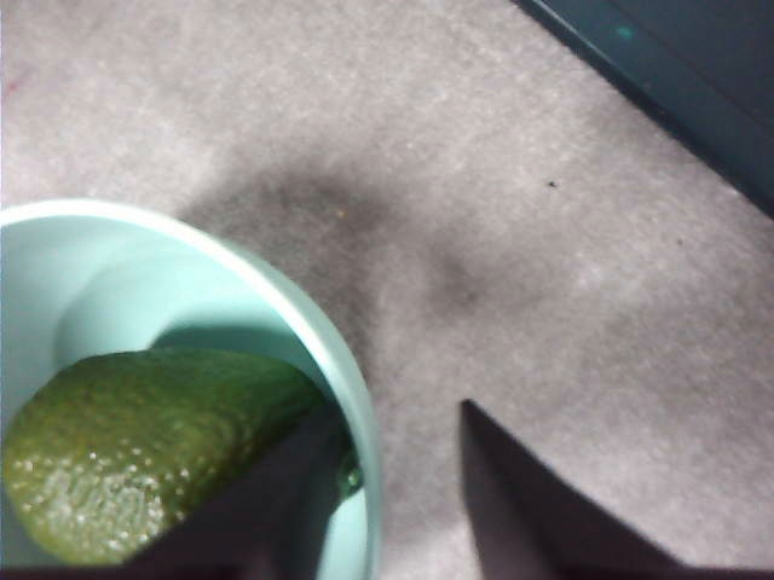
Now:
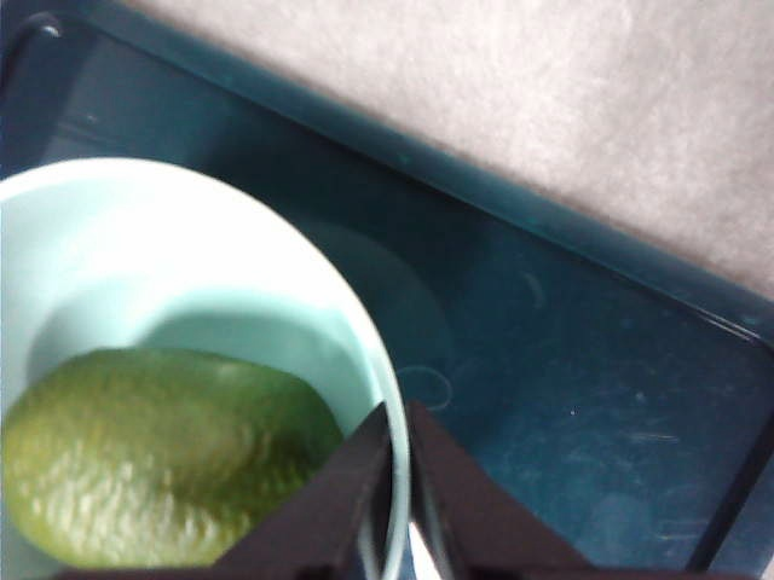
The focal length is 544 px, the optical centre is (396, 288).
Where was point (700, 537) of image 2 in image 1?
out of view
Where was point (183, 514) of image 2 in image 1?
moved
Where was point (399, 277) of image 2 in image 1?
out of view
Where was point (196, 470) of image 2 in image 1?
moved
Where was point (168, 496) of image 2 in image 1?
moved
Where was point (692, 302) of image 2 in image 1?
out of view
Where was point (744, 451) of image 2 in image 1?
out of view
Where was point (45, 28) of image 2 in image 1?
out of view
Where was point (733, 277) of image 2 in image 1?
out of view
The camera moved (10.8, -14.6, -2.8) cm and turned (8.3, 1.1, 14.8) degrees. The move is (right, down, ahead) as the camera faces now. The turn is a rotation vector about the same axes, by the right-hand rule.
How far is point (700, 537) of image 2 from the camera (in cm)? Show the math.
Same point in image 1: out of view, so can't triangulate
Estimated depth ≈ 14.3 cm
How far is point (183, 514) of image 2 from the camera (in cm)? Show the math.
Same point in image 1: it moved, so can't triangulate
Estimated depth ≈ 10.8 cm
